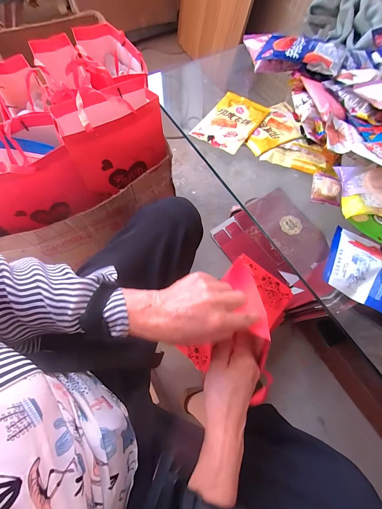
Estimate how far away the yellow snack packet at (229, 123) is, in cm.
46.7
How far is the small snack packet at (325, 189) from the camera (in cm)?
39.9
